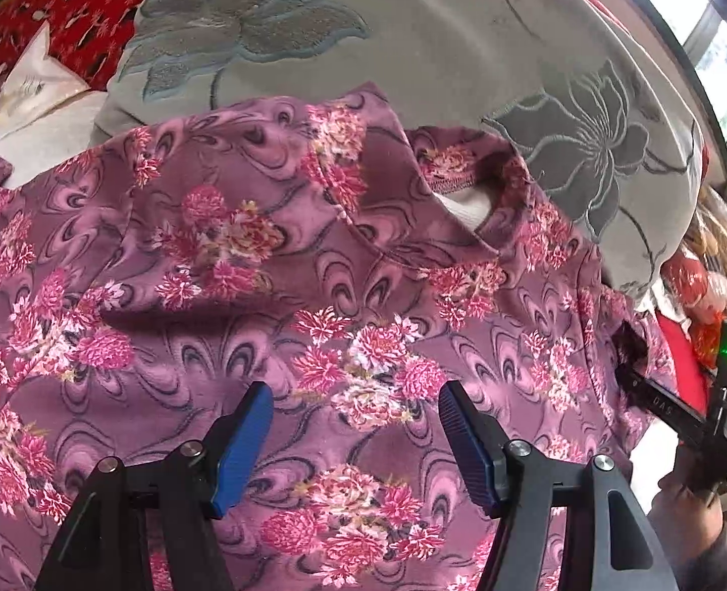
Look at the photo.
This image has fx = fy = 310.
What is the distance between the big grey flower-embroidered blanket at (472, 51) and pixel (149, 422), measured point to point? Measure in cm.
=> 28.6 centimeters.
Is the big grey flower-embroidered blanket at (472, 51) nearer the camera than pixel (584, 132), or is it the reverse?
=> The big grey flower-embroidered blanket at (472, 51).
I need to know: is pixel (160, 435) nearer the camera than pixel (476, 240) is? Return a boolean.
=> True
